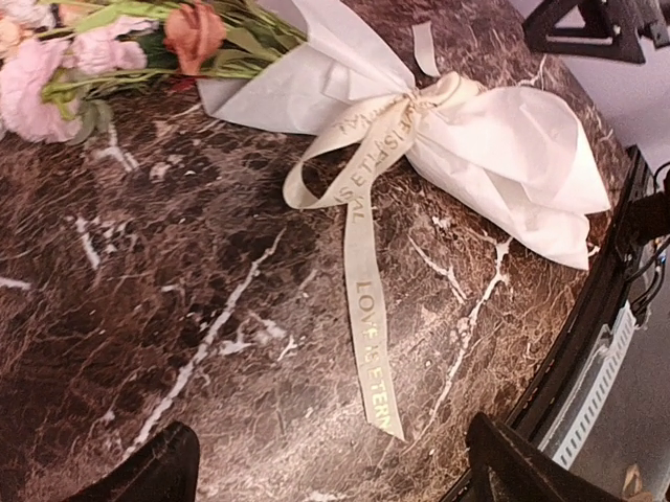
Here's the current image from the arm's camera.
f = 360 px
- Is the point at column 206, row 257 nearer the camera than the point at column 622, row 367, or is it the reverse?
- the point at column 206, row 257
- Is the point at column 283, row 389 out past 9 centimeters from the camera?
- yes
- what is distance of the point at column 343, row 364 to the camera
- 23.6 centimeters
- what is distance of the point at column 375, row 138 to the camera
- 22.5 centimeters
- Is the point at column 525, row 45 nearer than 31 centimeters to the camera or not?
- no
- How far into the scene is the point at column 147, row 380, counting from the camera?
- 19.6 centimeters
- Estimate, in the real 3D scene, the distance from the point at column 283, row 389 to the point at column 206, row 257.
- 9.9 centimeters
